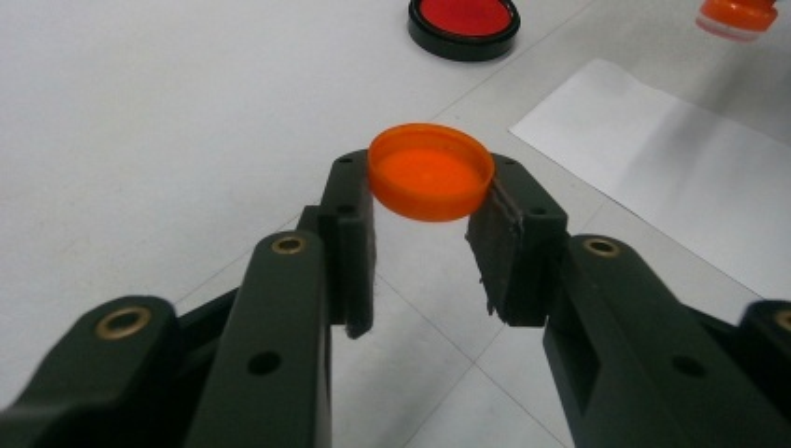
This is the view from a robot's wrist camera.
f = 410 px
From where this photo was taken, how far away is the shallow orange cap at x=430, y=163? A rough figure will do. 4 in
